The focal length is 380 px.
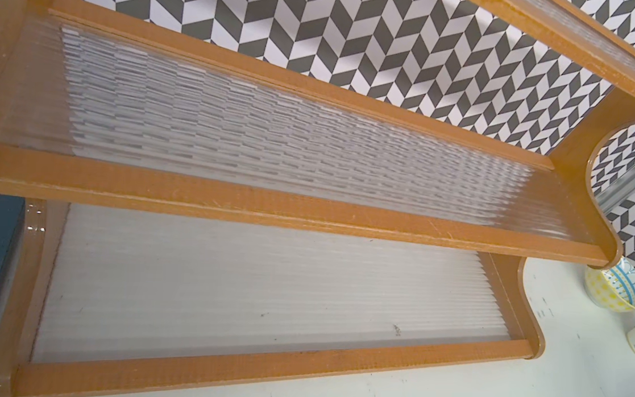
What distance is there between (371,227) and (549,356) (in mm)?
393

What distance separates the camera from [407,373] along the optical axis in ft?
1.231

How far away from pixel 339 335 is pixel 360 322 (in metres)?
0.029

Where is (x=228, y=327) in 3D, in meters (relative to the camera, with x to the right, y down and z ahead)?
(-0.073, 0.106, 0.337)

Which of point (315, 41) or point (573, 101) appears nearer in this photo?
point (315, 41)

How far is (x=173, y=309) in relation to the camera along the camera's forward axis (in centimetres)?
33.2

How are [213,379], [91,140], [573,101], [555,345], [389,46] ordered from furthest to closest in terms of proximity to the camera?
[573,101] > [555,345] > [389,46] > [213,379] > [91,140]

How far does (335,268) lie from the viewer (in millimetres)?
415

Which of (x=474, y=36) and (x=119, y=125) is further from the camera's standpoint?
(x=474, y=36)

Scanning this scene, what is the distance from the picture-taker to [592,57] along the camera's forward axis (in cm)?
21.8

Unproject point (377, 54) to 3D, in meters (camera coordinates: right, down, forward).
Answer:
(0.072, -0.150, 0.438)

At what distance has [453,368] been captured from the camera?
0.400m

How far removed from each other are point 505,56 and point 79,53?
437mm

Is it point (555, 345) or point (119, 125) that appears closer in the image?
point (119, 125)

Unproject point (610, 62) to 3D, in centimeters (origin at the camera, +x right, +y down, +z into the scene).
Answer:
(19.2, -8.4, 23.0)

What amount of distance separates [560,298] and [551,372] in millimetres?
144

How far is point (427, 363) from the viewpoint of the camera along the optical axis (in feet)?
1.193

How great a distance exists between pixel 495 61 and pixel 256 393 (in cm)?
44.4

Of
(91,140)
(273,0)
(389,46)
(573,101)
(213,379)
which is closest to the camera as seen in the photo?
(91,140)

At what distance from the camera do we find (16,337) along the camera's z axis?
0.261 metres

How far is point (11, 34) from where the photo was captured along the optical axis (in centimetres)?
21.0

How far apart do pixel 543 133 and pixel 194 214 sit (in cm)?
57.2

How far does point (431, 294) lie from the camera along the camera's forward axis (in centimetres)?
44.3
